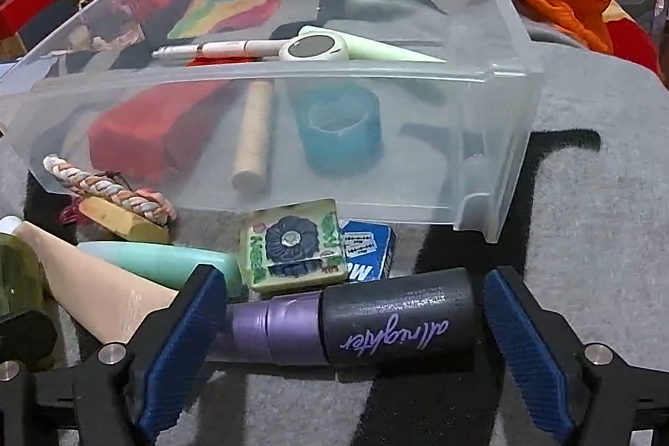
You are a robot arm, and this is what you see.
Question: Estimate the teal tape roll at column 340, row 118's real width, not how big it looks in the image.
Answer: 2.6 cm.

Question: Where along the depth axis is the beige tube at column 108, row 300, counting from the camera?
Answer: 11.4 cm.

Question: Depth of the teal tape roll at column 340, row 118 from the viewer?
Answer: 11.9 cm.

